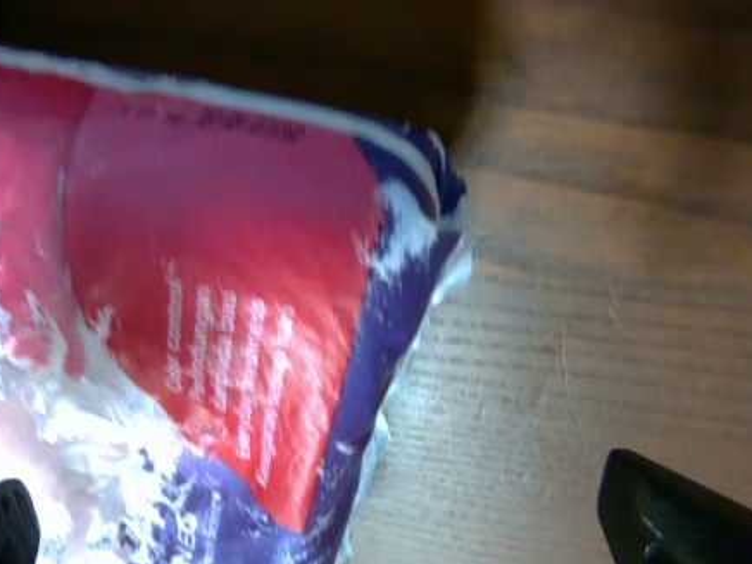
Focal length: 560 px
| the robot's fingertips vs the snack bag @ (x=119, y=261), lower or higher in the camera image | lower |
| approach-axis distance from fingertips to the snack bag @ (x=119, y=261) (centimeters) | 0.6 |
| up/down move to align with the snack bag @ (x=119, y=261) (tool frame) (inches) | 1.7 up |
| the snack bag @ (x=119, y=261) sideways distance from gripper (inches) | 1.0 to the left |
